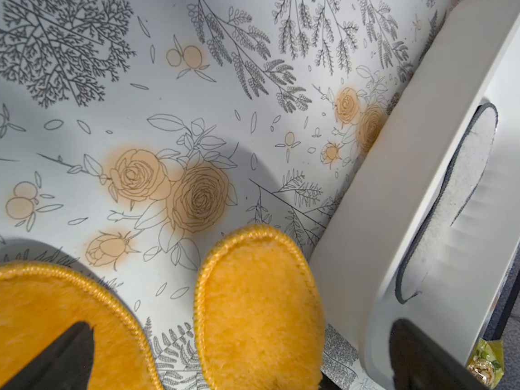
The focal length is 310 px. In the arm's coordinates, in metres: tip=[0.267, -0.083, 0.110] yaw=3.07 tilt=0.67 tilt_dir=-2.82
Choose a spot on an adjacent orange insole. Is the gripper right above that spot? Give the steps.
Adjacent orange insole: pixel (258, 312)
Where the gripper would land: (137, 227)
Error right in the image ≈ 0.048 m
Error up in the image ≈ -0.044 m
Image right, in the arm's axes = (cos(yaw), sin(yaw)) = (cos(3.07), sin(3.07)) = (-0.997, 0.072)
Image up, in the arm's axes = (-sin(yaw), cos(yaw)) = (-0.072, -0.997)
Move = error right × image right + error up × image up = 0.048 × (-0.997, 0.072) + (-0.044) × (-0.072, -0.997) = (-0.045, 0.047) m
Goal = tip + move = (0.267, -0.083) + (-0.045, 0.047) = (0.222, -0.036) m
Length of the move = √((-0.045)² + 0.047²) = 0.065 m
Lined up (within 0.02 m)? 0.065 ≥ 0.02, so no
